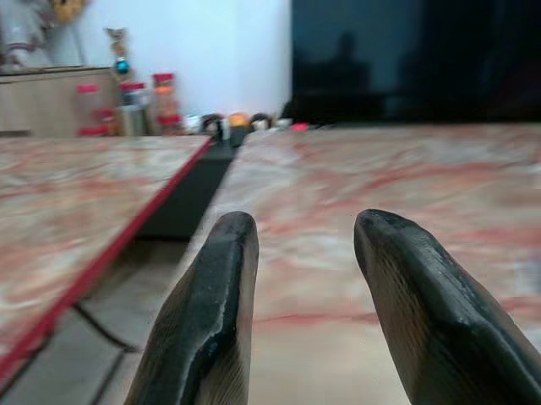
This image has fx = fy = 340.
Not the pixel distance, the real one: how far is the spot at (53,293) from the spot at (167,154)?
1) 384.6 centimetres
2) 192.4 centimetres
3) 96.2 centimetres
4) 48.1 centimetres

4

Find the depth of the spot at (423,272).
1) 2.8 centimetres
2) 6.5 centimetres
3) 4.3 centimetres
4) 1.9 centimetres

2

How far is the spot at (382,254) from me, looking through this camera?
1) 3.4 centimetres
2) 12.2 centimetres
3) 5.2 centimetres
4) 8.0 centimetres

4

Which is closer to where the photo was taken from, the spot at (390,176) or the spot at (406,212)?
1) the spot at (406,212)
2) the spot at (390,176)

1

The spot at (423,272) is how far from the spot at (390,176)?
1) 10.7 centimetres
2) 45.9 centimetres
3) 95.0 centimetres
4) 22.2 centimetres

2

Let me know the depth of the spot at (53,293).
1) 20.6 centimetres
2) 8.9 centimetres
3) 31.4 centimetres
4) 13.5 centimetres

3

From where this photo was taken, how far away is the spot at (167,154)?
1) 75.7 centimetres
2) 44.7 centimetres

1

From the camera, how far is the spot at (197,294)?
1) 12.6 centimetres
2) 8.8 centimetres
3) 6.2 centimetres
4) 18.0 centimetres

3

